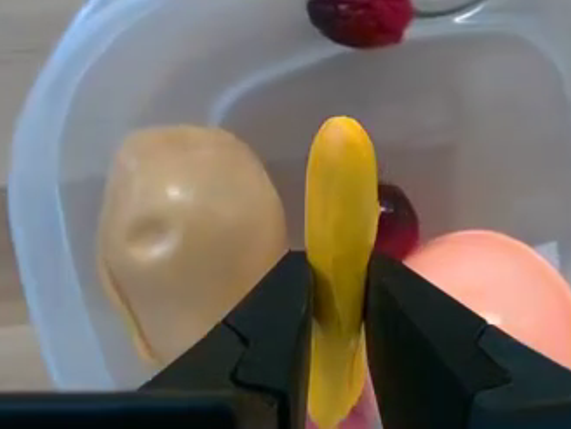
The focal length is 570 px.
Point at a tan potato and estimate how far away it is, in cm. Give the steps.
Position in the image: (192, 227)
Edges: (101, 275), (270, 181)
Span in the image = sqrt((270 - 101)**2 + (275 - 181)**2) = 193 px
Real span ~ 4.1 cm
Distance = focal length * real span / span in the image = 570 * 4.1 / 193 = 12.1 cm
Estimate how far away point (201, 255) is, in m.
0.115
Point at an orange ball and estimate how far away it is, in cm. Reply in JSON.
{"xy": [483, 265], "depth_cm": 13.0}
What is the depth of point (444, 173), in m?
0.158
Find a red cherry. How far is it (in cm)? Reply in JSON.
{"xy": [397, 227], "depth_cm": 14.1}
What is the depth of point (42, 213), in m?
0.154
